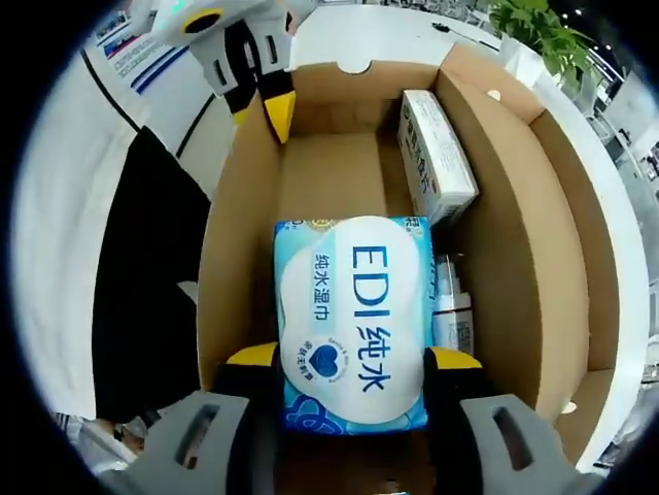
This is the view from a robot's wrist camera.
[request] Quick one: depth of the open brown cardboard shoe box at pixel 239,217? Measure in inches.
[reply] 4.6
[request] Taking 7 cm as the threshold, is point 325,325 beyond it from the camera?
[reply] yes
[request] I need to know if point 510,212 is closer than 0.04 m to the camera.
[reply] no
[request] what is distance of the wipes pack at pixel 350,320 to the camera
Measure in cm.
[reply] 10.4
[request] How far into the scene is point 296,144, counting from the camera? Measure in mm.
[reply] 210
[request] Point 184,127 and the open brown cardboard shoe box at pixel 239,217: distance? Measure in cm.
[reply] 205.5
